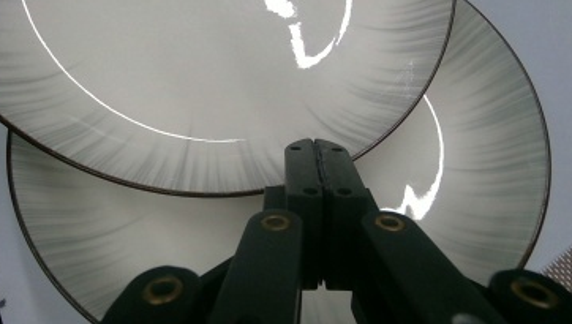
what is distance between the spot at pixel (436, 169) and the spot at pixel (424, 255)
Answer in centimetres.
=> Approximately 8.4 centimetres
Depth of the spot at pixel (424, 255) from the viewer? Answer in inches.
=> Approximately 2.4 inches
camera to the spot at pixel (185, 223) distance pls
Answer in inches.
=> Approximately 4.7 inches
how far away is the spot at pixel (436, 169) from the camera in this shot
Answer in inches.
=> Approximately 5.4 inches
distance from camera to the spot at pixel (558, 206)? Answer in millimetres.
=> Approximately 148 millimetres
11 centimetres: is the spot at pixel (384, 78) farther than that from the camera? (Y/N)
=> Y
